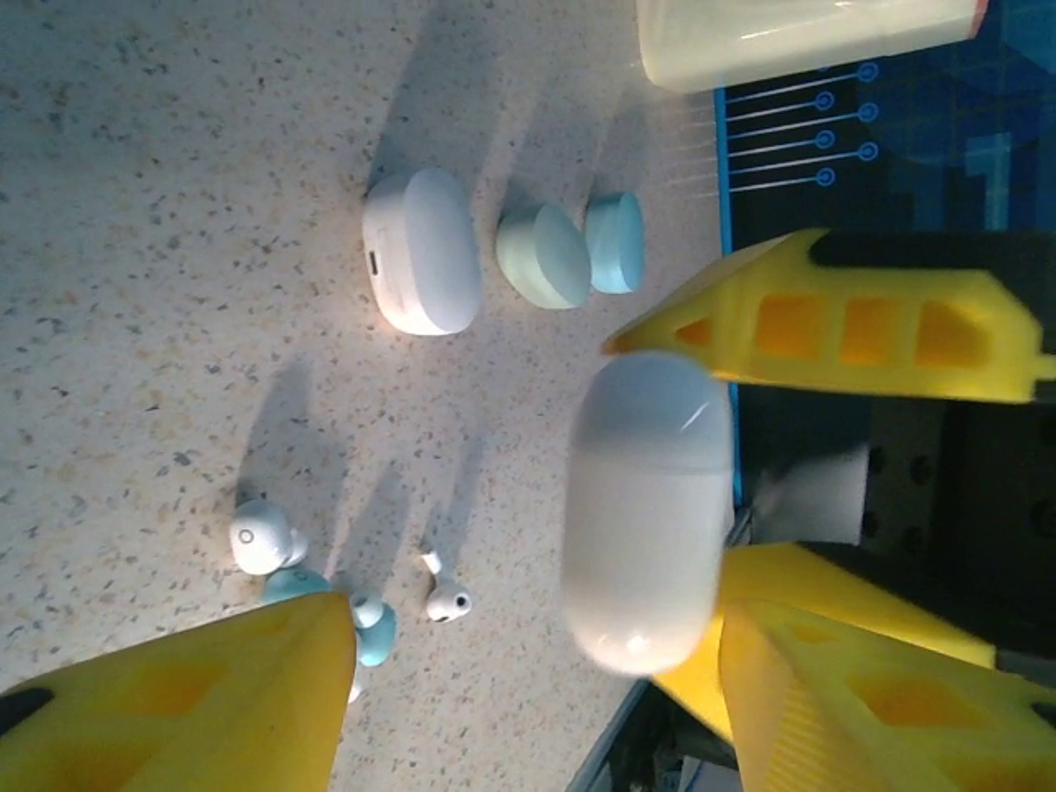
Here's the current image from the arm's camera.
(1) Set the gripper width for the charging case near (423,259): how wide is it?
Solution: 0.041m
